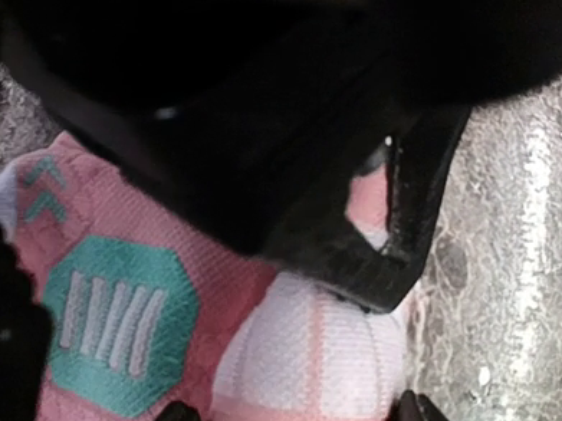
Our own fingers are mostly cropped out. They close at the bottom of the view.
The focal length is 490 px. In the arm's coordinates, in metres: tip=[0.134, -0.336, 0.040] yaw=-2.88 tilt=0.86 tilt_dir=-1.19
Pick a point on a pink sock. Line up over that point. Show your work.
Pink sock: at (306, 387)
Going straight down, the gripper lands at: (297, 417)
Gap right in the image ~ 0.003 m
Gap up in the image ~ 0.007 m
Image right, in the arm's axes = (cos(yaw), sin(yaw)) = (cos(-2.88), sin(-2.88)) = (-0.966, -0.259)
Image up, in the arm's axes = (-sin(yaw), cos(yaw)) = (0.259, -0.966)
Move = gap right * image right + gap up * image up = 0.003 * (-0.966, -0.259) + 0.007 * (0.259, -0.966) = (-0.001, -0.008) m
New position = tip + move = (0.134, -0.336) + (-0.001, -0.008) = (0.133, -0.344) m
Length of the move = sqrt((-0.001)**2 + (-0.008)**2) = 0.008 m
Lined up already (within 0.02 m)? 0.008 < 0.02, so yes
